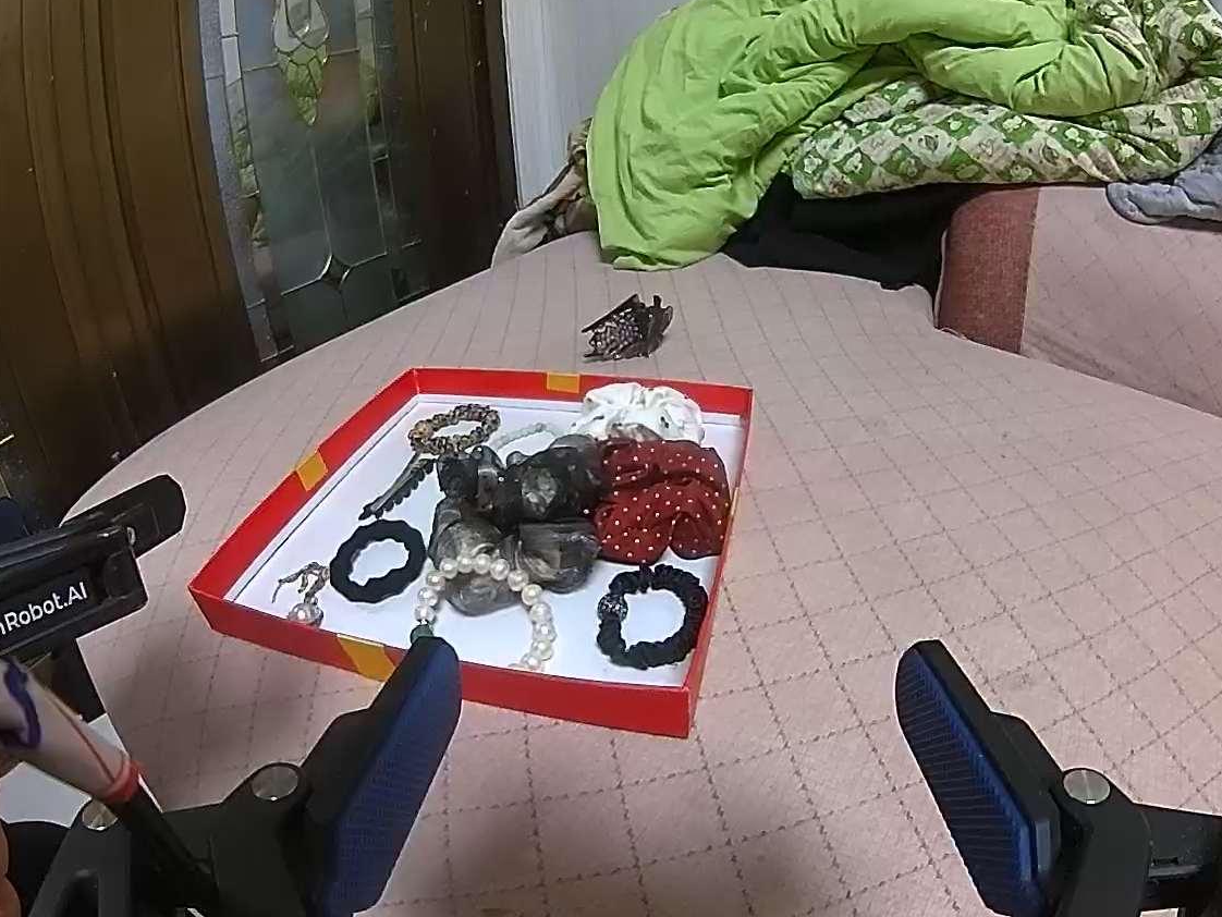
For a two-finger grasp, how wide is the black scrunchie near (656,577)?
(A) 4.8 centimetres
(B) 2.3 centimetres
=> A
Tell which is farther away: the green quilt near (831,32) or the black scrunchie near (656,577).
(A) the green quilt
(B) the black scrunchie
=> A
